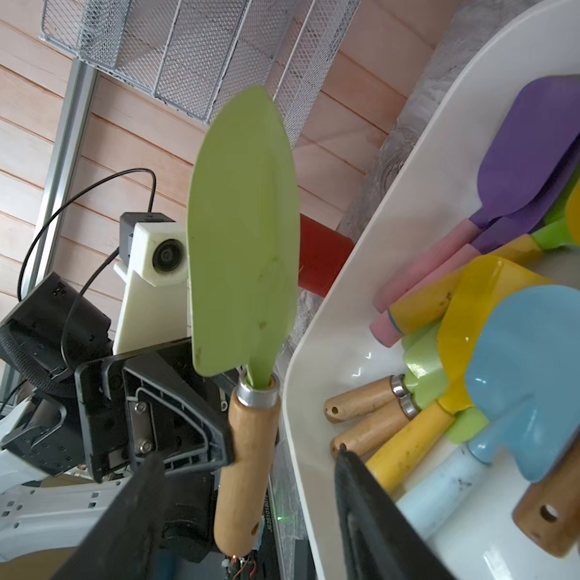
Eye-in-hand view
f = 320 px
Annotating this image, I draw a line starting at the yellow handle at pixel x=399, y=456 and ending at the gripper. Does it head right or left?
left

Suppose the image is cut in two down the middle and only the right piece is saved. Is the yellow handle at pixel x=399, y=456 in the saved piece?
yes

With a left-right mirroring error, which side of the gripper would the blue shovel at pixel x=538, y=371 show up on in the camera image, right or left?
left

